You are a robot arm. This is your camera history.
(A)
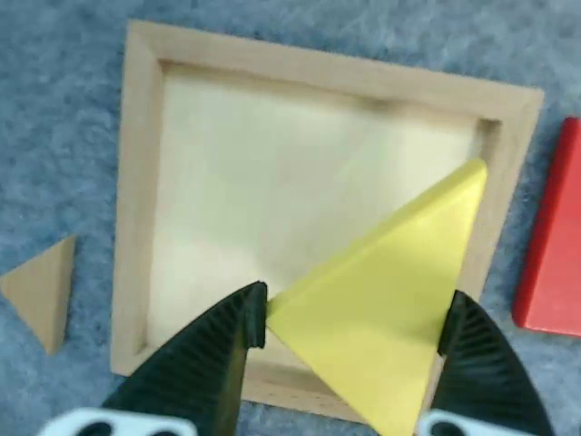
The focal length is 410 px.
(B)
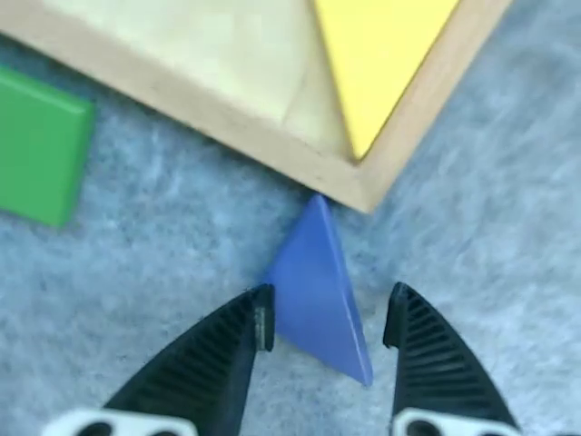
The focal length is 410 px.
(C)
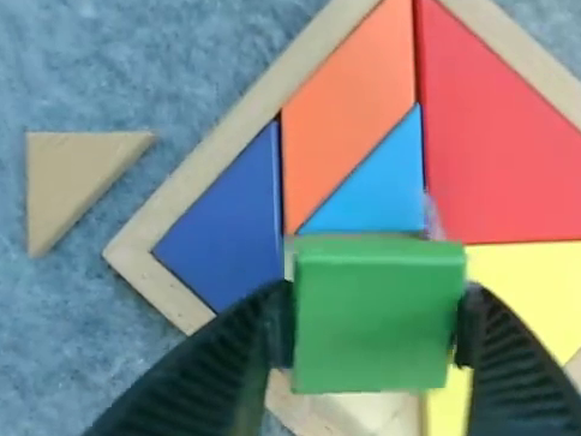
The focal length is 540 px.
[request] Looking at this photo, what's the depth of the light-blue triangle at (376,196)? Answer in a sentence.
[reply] The picture puts the light-blue triangle at (376,196) at a depth of 5.5 in.
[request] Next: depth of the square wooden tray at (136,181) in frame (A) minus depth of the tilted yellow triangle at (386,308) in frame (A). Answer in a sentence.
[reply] With the tilted yellow triangle at (386,308) in frame (A) set to zero depth, the square wooden tray at (136,181) in frame (A) sits at 0.9 in.
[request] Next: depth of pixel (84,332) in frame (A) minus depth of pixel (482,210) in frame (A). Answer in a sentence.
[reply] Measured from the camera, pixel (84,332) in frame (A) sits behind pixel (482,210) in frame (A) by 1.3 in.
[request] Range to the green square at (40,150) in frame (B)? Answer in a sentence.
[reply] The scene depth at the green square at (40,150) in frame (B) is 3.9 in.
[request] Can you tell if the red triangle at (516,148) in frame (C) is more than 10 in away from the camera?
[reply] no
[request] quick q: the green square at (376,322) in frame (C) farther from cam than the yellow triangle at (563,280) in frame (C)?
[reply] no
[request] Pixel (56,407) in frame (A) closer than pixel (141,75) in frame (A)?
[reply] no
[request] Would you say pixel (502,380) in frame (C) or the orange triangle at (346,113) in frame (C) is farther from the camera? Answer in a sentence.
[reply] Of the two, pixel (502,380) in frame (C) and the orange triangle at (346,113) in frame (C), the farther is the orange triangle at (346,113) in frame (C).
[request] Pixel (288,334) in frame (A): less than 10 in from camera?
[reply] yes
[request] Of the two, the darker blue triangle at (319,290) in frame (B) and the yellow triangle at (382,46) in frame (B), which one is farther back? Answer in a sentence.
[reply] Ranking the darker blue triangle at (319,290) in frame (B) and the yellow triangle at (382,46) in frame (B) by depth, the farther comes out as the darker blue triangle.
